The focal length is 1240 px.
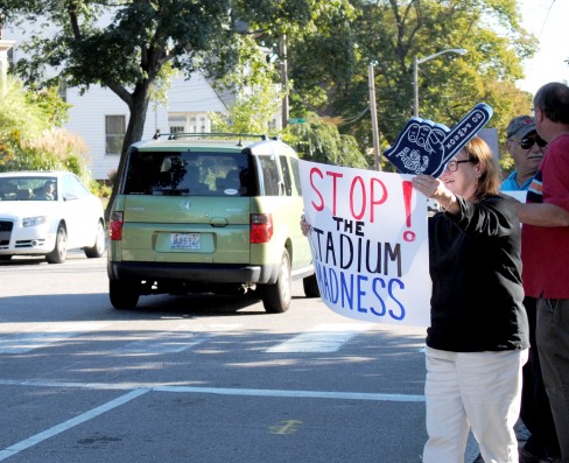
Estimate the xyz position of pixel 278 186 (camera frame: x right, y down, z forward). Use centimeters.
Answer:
(-8, -55, 1483)

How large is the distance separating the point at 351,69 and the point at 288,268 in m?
39.8

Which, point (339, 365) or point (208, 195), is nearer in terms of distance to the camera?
point (339, 365)

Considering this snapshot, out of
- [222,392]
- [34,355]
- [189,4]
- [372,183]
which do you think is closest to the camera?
[372,183]

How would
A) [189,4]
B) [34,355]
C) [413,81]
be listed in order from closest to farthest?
[34,355]
[189,4]
[413,81]

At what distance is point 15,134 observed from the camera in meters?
39.2

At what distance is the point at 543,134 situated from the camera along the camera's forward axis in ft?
19.4

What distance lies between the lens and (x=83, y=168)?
41.0m

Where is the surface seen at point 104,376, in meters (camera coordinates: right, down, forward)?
(-1.49, 1.20, 10.22)

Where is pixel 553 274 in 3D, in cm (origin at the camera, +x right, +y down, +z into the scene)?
(127, 20, 585)

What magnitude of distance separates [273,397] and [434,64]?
62907mm

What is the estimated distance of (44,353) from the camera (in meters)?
11.5

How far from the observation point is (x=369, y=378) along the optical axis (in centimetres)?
1023

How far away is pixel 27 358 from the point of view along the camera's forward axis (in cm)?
1123

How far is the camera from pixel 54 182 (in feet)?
76.0

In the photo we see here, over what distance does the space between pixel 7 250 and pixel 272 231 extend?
8.83m

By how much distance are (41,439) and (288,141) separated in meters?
37.7

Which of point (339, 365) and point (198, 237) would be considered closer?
point (339, 365)

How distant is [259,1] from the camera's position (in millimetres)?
37804

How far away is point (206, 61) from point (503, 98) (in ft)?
125

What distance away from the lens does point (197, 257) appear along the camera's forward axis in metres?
14.0

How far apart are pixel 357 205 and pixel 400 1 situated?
67732mm

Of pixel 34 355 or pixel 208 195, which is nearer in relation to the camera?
pixel 34 355
